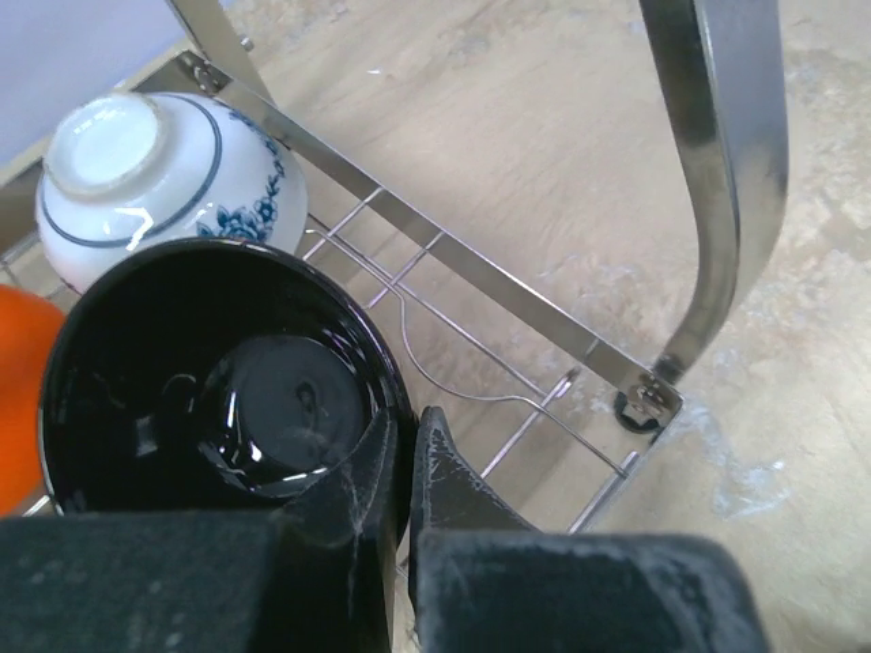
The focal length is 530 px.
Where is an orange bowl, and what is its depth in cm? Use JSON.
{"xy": [31, 320], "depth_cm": 21.1}
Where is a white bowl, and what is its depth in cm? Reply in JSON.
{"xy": [146, 170], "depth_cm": 19.0}
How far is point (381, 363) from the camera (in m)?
0.13
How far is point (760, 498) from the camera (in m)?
0.22
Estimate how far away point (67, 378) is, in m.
0.14
